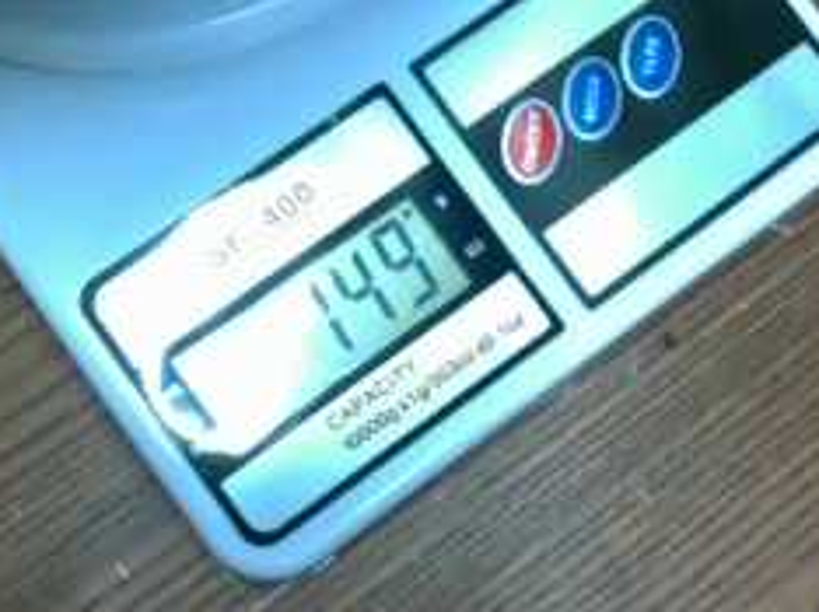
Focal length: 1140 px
I'm curious how long the display seen at (344, 306) is. Give it in inches.

Lengthwise, the display seen at (344, 306) comes in at around 2.1 in.

